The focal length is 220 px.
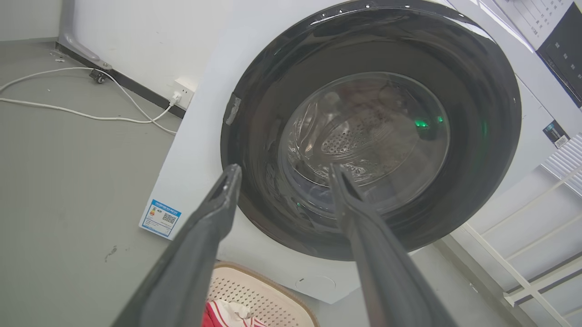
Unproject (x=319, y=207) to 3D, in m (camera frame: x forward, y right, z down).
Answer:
(0.490, 0.065, 0.114)

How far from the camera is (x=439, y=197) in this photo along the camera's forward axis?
1.415ft

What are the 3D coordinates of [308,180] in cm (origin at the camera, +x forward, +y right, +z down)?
(49.2, 4.1, 5.4)

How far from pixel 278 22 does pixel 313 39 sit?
0.05 m

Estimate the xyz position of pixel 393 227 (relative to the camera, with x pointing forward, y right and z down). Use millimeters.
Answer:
(471, 220, 152)

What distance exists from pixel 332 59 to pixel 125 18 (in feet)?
3.23

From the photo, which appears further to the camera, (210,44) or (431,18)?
(210,44)

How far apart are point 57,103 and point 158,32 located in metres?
0.45

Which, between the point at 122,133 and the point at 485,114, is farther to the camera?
the point at 122,133

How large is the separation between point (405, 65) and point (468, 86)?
9.8 centimetres

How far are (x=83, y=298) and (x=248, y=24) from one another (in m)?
0.61

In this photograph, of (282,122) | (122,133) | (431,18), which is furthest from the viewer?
(122,133)

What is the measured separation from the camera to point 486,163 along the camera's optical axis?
0.37 m

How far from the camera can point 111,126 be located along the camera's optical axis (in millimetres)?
801

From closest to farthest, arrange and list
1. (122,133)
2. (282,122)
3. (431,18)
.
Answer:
(431,18) → (282,122) → (122,133)

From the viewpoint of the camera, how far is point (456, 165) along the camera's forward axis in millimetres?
396

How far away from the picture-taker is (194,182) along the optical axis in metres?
0.47

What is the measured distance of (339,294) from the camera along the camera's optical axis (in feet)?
2.23

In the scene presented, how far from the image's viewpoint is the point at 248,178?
0.42 m

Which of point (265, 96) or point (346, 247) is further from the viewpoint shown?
point (346, 247)

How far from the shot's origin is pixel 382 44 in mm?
306

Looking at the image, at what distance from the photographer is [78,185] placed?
0.58 meters

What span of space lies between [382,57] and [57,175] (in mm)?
821
